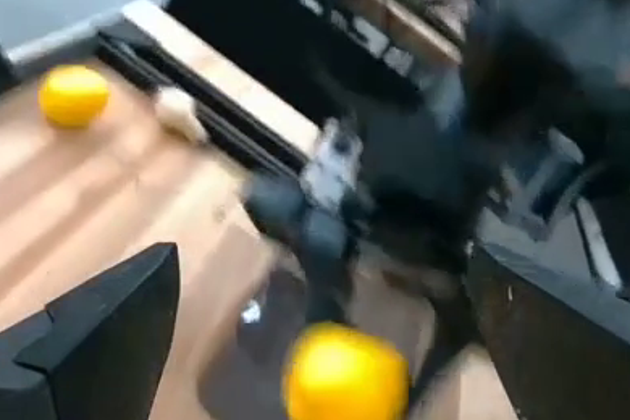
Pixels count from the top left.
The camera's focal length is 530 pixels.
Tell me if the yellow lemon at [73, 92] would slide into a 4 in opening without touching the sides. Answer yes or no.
Yes
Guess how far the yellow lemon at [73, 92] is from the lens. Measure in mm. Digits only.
482
